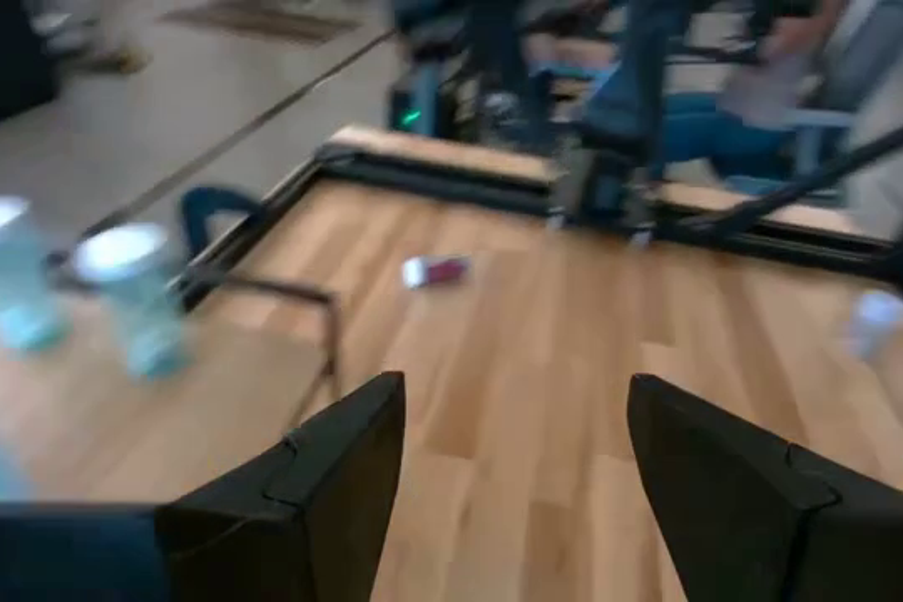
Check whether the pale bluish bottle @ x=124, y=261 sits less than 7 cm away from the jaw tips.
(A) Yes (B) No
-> (B) No
